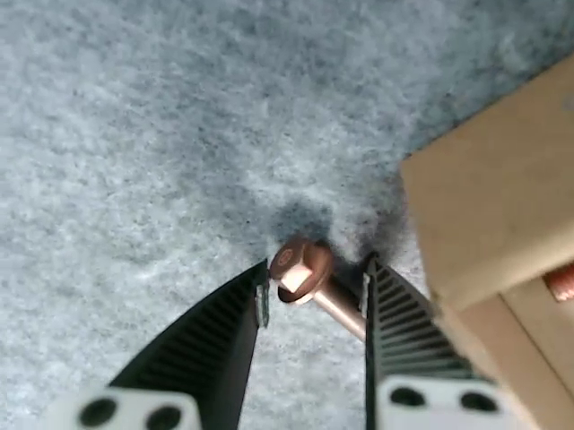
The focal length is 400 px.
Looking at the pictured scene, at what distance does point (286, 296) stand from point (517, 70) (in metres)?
0.08

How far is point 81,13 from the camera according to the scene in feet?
0.32

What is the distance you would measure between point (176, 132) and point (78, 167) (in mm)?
34

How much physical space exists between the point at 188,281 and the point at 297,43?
3.21 inches

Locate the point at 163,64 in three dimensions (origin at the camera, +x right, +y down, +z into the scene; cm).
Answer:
(-3.0, -3.7, 10.0)

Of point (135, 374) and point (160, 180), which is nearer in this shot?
point (135, 374)

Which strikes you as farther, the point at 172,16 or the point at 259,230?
the point at 259,230

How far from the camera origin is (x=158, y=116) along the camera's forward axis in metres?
0.11

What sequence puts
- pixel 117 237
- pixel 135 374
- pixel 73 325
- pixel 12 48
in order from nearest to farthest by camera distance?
pixel 135 374
pixel 12 48
pixel 117 237
pixel 73 325

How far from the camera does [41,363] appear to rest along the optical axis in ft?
0.57

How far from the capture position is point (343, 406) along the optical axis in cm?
15.2

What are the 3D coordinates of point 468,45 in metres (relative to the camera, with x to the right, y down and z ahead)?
(0.039, -0.036, 0.087)

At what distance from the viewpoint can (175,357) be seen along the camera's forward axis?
0.295 feet

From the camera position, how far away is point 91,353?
6.42 inches

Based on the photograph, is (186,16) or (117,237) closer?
(186,16)

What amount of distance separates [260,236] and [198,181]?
0.94 inches

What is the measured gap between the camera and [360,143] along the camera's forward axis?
0.10 meters

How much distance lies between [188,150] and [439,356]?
7.9 cm

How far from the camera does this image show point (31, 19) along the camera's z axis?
10.0cm

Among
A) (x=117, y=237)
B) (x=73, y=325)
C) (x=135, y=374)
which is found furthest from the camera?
(x=73, y=325)

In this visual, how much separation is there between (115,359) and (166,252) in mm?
64

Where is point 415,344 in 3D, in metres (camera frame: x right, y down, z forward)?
(0.028, 0.028, 0.087)

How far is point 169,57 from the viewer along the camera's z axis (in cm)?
9.9
